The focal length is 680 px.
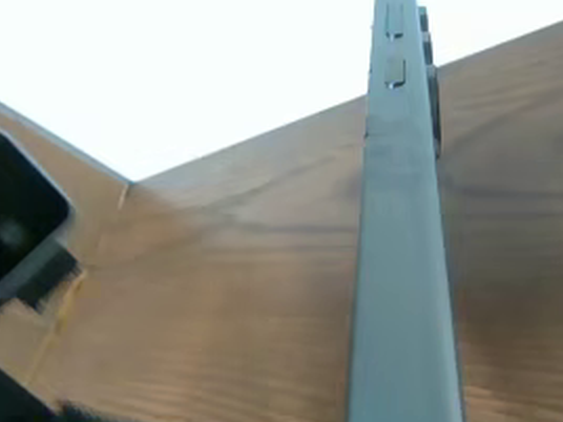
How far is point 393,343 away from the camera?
0.083 meters

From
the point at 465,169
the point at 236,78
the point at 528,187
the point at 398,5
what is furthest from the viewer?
the point at 236,78

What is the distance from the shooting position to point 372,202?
0.105 m

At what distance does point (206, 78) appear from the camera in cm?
66.4

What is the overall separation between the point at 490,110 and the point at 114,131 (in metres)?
0.527

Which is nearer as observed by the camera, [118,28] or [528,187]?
[528,187]

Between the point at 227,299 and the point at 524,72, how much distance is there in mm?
303

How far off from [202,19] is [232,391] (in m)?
0.302

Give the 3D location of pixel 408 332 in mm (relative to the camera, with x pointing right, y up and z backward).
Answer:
(16, -15, -84)

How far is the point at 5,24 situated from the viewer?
0.735 meters

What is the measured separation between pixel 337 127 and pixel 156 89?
0.716 ft

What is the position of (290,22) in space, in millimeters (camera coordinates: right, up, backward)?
(10, 146, -543)

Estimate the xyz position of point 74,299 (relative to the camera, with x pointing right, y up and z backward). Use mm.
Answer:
(-250, -111, -893)

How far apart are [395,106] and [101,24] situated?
58.2 cm

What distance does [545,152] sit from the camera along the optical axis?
1.226ft

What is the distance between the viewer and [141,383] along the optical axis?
0.625 metres

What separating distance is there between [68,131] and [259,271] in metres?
0.439

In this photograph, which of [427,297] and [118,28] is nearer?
[427,297]

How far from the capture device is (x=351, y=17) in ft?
1.669

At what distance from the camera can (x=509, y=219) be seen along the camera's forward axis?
0.369m

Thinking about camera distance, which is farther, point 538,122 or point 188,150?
point 188,150

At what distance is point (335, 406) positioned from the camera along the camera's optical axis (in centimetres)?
40.6

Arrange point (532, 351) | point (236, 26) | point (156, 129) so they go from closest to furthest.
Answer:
1. point (532, 351)
2. point (236, 26)
3. point (156, 129)
